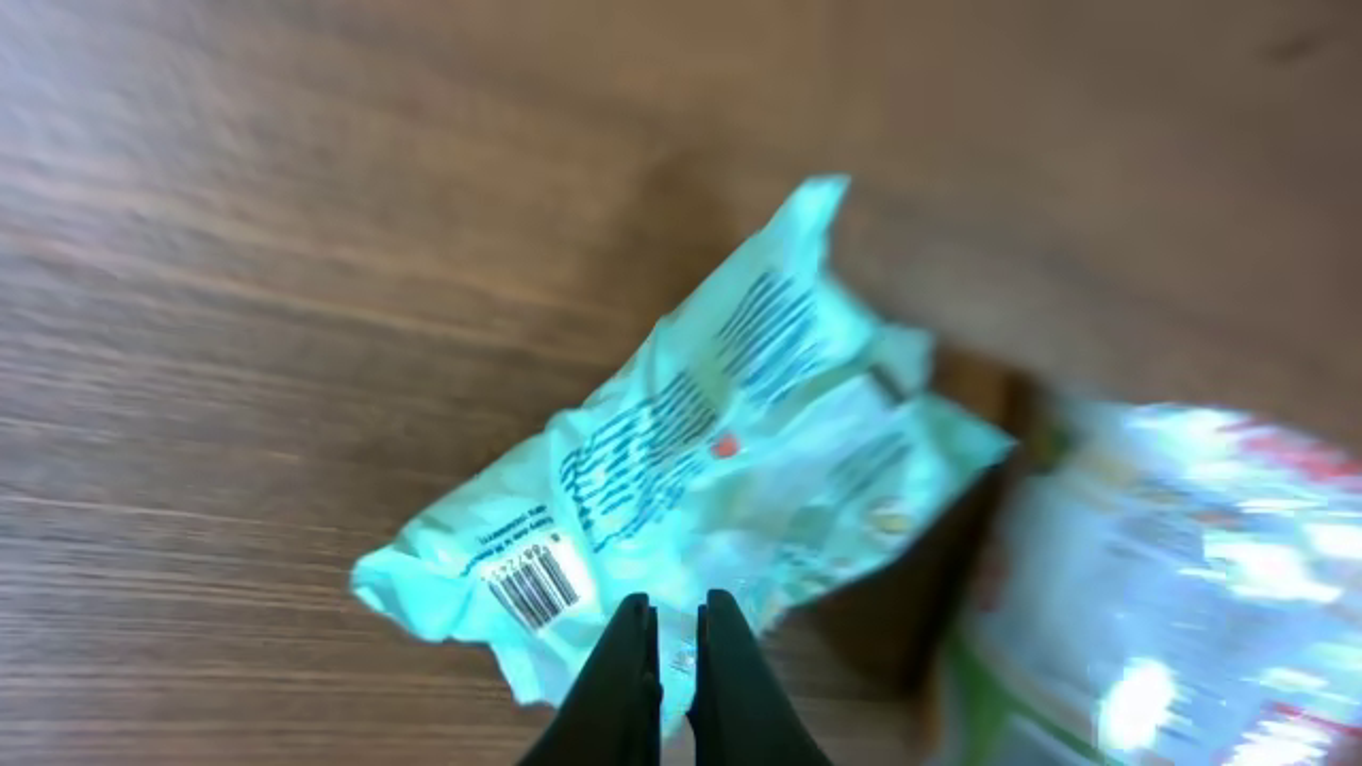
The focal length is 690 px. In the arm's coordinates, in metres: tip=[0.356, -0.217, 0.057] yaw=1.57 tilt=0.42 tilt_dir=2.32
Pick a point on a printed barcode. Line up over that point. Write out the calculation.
Printed barcode: at (537, 586)
Where the gripper would land: (608, 514)
Offset right in the picture: about -0.014 m
Offset up in the picture: about -0.015 m
Picture right, in the arm's axes = (cos(yaw), sin(yaw)) = (cos(1.57), sin(1.57)) = (0.001, 1.000)
Picture up, in the arm's axes = (-sin(yaw), cos(yaw)) = (-1.000, 0.001)
Move = offset right * picture right + offset up * picture up = -0.014 * (0.001, 1.000) + (-0.015) * (-1.000, 0.001) = (0.015, -0.014) m
Target = tip + move = (0.356, -0.217) + (0.015, -0.014) = (0.371, -0.231) m
Length of the move = sqrt(0.015^2 + (-0.014)^2) = 0.021 m
Lined up before moving (within 0.02 m)? 0.021 >= 0.02, so no
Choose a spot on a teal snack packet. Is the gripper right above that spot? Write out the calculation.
Teal snack packet: at (703, 450)
Where the gripper would land: (608, 514)
Offset right in the picture: about 0.017 m
Offset up in the picture: about 0.013 m
Picture right, in the arm's axes = (cos(yaw), sin(yaw)) = (cos(1.57), sin(1.57)) = (0.001, 1.000)
Picture up, in the arm's axes = (-sin(yaw), cos(yaw)) = (-1.000, 0.001)
Move = offset right * picture right + offset up * picture up = 0.017 * (0.001, 1.000) + 0.013 * (-1.000, 0.001) = (-0.013, 0.017) m
Target = tip + move = (0.356, -0.217) + (-0.013, 0.017) = (0.343, -0.200) m
Length of the move = sqrt((-0.013)^2 + 0.017^2) = 0.021 m
Lined up (within 0.02 m)? 0.021 >= 0.02, so no
